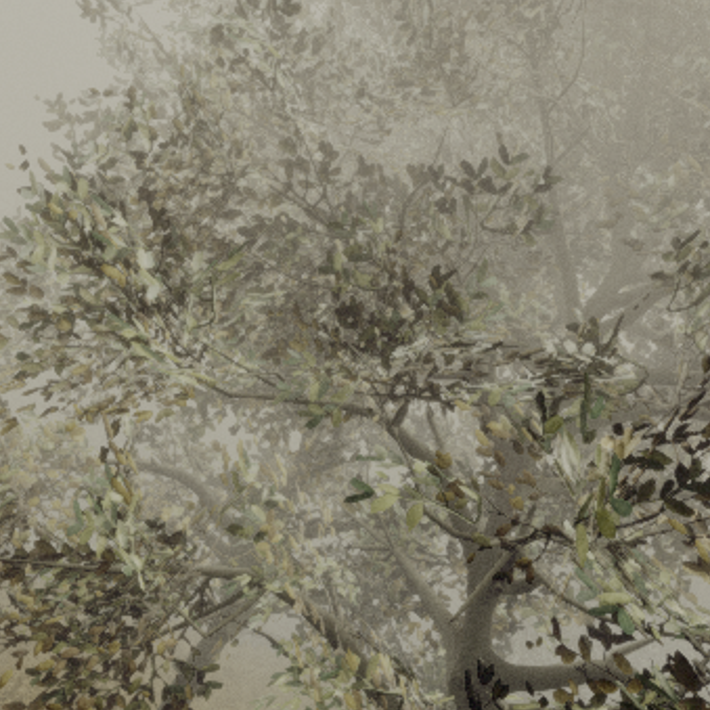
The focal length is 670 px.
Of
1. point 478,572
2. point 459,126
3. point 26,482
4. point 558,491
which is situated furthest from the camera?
point 459,126

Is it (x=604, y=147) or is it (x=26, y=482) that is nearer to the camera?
(x=26, y=482)

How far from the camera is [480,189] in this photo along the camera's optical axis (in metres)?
5.91

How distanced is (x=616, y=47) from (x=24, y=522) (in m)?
9.28

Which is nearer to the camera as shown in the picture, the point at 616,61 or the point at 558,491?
the point at 558,491

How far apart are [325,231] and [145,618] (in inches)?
139

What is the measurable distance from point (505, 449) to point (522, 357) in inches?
140

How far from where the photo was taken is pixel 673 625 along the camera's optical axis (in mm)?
3646

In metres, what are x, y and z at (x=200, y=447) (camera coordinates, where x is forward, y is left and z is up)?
(17.15, 3.61, -2.01)

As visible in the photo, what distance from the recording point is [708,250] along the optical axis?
6.74 meters

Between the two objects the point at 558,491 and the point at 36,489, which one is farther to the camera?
the point at 558,491

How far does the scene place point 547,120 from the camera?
7.79 metres

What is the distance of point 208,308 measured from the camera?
7.06 m

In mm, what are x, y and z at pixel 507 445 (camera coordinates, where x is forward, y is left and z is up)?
(7677, -1750, -948)

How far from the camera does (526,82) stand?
966 cm

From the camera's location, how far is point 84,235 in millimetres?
4590

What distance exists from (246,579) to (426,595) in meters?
2.52

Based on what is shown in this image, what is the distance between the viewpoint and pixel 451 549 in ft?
32.1

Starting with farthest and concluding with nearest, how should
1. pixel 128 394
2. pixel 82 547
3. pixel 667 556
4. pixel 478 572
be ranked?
pixel 667 556
pixel 478 572
pixel 82 547
pixel 128 394

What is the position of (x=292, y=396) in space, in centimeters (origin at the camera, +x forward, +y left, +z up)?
(529, 45, -27)

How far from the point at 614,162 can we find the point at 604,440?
23.0ft

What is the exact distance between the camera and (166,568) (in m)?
6.10

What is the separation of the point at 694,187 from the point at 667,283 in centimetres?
243
